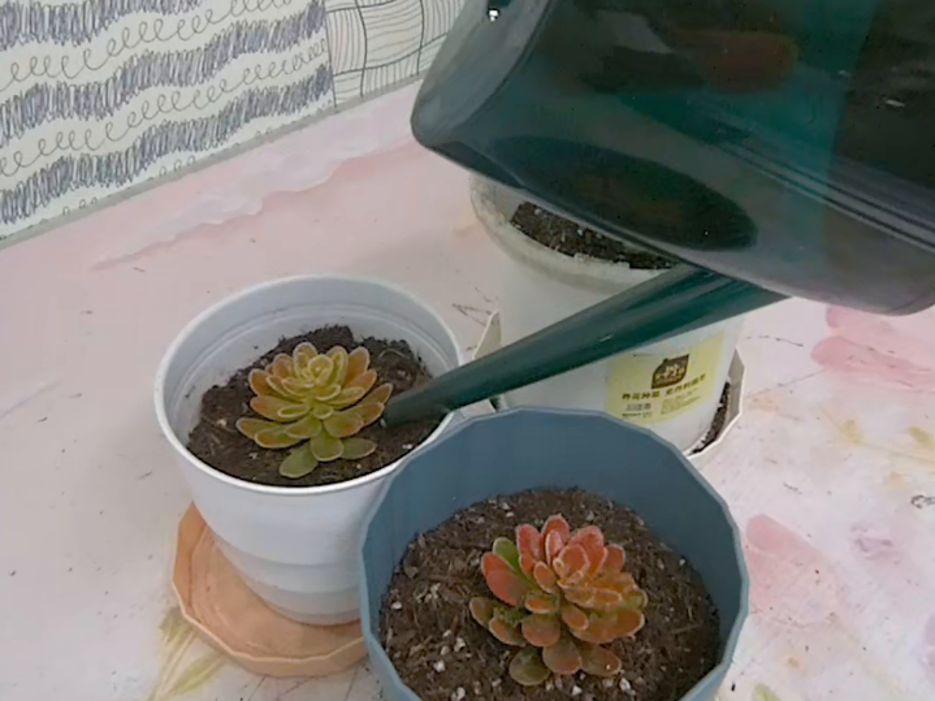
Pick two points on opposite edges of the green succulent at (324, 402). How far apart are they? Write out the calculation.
Actual span ≈ 6.4 cm
Edge pixels: (239, 430), (385, 383)
Span in pixels = √((385 - 239)² + (430 - 383)²) = 153 px
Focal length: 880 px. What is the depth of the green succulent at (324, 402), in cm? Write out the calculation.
Depth = focal length × actual span / span in pixels = 880 × 6.4 / 153 = 36.8 cm
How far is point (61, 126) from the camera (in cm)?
65.9
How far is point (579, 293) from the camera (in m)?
0.409
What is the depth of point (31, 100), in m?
0.636
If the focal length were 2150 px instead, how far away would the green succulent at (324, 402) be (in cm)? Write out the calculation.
Depth = focal length × actual span / span in pixels = 2150 × 6.4 / 153 = 89.9 cm
